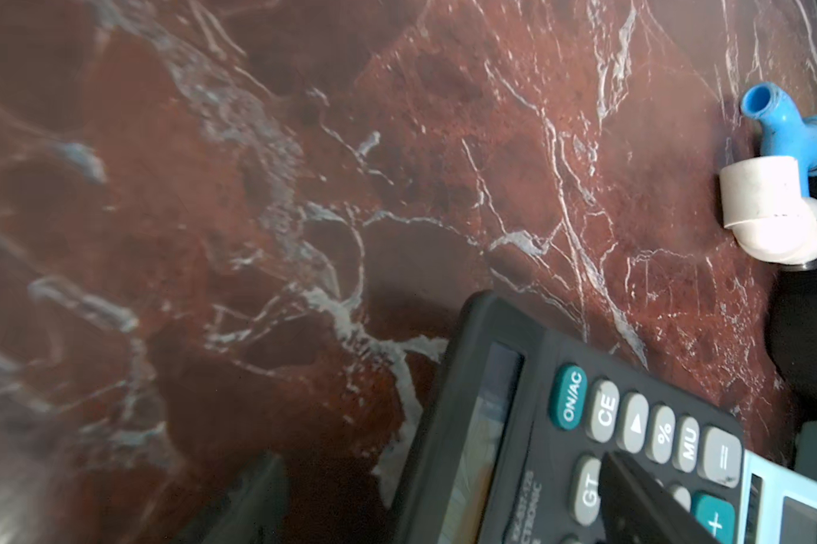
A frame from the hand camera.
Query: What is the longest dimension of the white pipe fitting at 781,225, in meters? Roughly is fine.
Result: ~0.07 meters
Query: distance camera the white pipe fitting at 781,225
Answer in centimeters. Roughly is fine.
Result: ~20 centimeters
